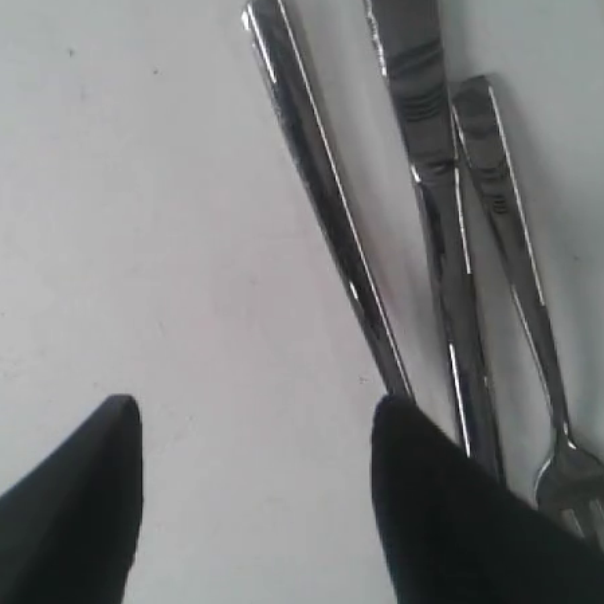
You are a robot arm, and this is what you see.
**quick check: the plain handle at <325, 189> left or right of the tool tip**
Right for the plain handle at <325, 189>.

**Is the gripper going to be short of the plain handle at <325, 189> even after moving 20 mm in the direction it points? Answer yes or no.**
yes

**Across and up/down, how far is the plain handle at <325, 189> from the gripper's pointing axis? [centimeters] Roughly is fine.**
Go 2 cm right and 3 cm up.

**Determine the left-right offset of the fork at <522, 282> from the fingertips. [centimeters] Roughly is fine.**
7 cm right or so.

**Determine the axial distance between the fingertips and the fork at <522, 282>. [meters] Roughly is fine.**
Close to 0.06 m.

